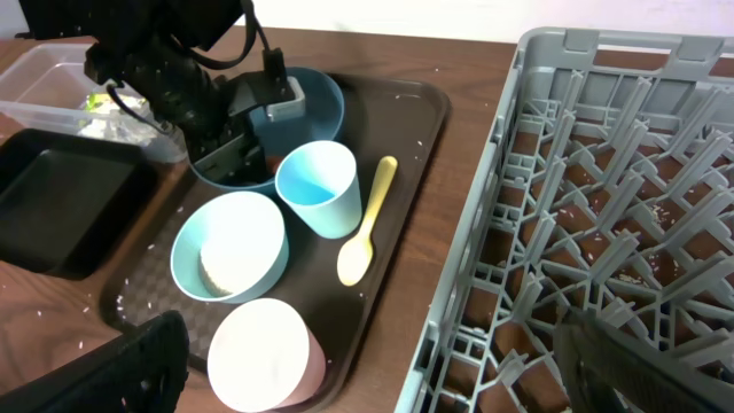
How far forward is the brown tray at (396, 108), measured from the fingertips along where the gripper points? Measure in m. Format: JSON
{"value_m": 0.427}

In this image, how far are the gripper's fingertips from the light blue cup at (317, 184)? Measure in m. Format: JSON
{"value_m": 0.304}

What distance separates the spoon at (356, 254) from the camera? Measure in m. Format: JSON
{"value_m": 0.378}

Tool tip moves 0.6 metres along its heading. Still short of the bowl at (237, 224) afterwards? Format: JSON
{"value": false}

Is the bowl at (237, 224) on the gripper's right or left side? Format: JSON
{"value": "left"}

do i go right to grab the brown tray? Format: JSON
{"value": true}

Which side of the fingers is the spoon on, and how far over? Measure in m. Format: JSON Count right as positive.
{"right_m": -0.009}

